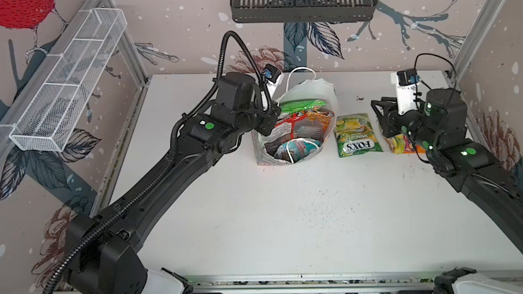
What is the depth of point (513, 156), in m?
0.955
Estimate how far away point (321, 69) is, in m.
1.255
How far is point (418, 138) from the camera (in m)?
0.644
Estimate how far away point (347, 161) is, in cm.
100.1
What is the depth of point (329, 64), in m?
1.241
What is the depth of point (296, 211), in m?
0.904
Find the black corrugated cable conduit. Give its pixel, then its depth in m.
(214, 84), 0.600 m
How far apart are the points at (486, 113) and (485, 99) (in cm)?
5.9
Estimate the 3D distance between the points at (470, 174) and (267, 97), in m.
0.381
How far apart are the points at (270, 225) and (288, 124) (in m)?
0.278
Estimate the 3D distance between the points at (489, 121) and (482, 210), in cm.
66.1
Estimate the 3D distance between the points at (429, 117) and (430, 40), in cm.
66.7
